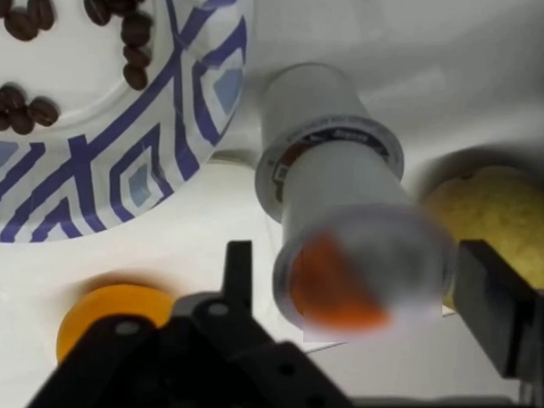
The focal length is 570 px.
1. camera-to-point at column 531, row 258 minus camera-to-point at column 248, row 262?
6.8 cm
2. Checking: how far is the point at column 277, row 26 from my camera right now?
20.1 cm
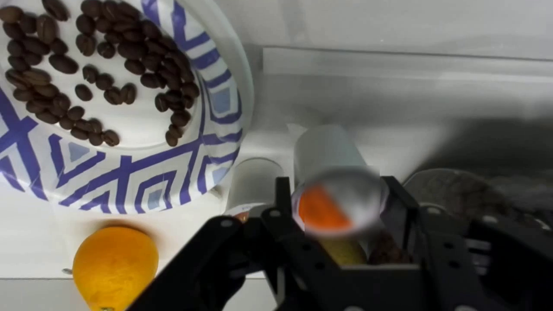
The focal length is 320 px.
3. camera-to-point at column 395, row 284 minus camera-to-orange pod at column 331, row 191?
-5.9 cm
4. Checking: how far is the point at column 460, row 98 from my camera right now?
18.9 cm
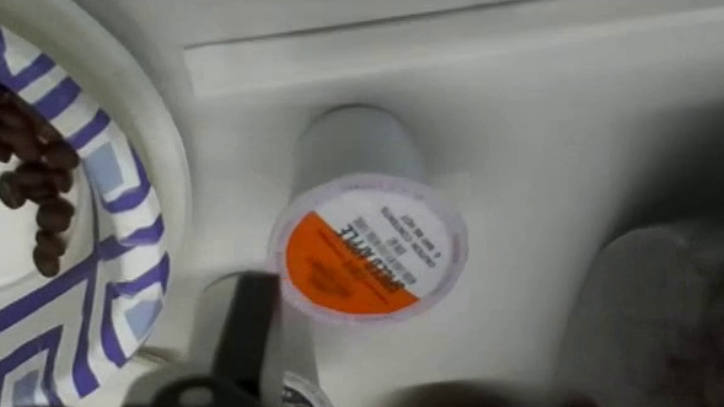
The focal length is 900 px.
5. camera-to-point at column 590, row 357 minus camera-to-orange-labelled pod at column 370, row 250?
4.8 cm
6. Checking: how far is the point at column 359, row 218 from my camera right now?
21.6 cm
